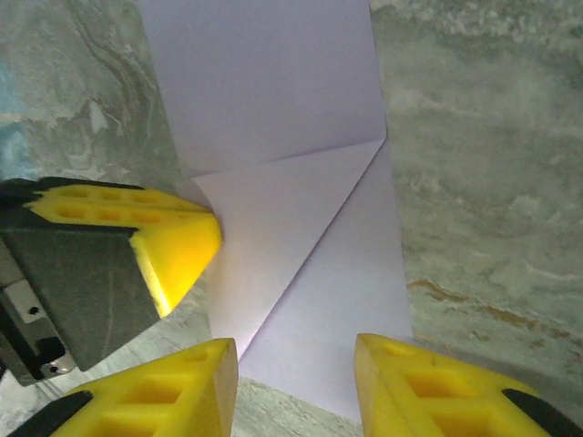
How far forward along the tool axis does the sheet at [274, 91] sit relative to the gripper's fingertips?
about 2.1 inches

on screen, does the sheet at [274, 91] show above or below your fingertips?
above

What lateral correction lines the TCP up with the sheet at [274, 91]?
0.3 inches to the left

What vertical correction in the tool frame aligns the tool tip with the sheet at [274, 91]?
2.4 inches up

